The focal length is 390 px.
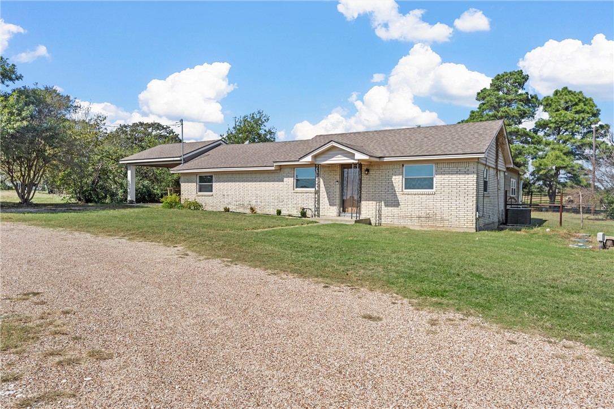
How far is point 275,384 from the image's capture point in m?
3.13

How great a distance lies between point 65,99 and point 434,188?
35.3m

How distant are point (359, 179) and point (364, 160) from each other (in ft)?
3.68

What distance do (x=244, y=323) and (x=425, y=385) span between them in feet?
7.08

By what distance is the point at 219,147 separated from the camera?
26.4 meters

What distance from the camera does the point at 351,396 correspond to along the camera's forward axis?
297cm

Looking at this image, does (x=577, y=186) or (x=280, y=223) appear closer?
(x=280, y=223)

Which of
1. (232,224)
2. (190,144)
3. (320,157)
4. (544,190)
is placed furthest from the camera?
(544,190)

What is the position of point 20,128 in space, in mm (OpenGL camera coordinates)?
(-14574, 3870, -19906)

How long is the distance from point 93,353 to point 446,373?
10.4 ft

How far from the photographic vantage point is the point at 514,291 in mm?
5887

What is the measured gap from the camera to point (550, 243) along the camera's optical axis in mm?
11977

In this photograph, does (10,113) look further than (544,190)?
No

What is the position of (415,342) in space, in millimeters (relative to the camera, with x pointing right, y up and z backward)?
(1109, -1416, -4008)

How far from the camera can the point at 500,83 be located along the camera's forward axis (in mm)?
36281

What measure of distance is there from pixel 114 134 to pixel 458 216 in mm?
39213

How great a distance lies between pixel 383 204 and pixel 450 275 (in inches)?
384

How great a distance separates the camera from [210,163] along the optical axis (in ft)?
74.2

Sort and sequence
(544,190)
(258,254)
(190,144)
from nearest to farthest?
(258,254) → (190,144) → (544,190)

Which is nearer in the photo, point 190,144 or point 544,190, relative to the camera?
point 190,144

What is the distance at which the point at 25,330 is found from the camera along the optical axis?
4148 millimetres

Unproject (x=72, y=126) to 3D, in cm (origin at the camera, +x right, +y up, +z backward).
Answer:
(-1821, 602, -3031)

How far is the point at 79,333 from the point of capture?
4102mm
